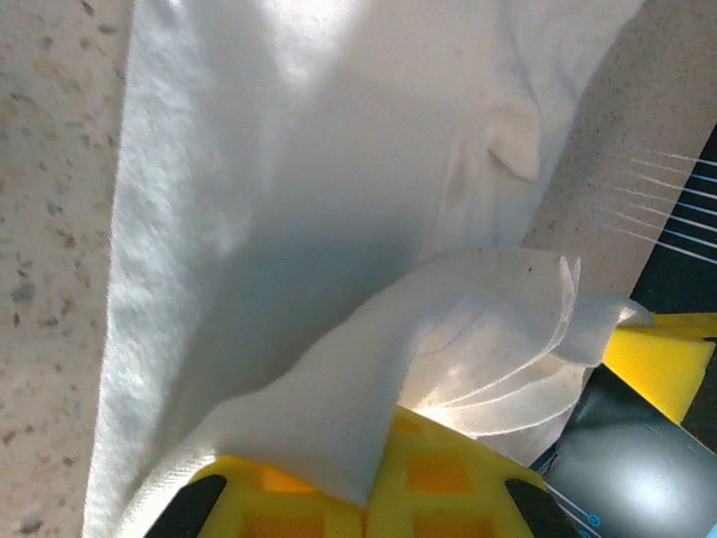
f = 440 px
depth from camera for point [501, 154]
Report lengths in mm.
199 mm
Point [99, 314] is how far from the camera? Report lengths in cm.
10.9 cm
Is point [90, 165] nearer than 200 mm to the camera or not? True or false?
true
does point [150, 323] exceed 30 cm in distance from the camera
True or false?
false
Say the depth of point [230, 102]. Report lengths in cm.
10.9 cm
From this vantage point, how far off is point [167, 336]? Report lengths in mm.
125 mm
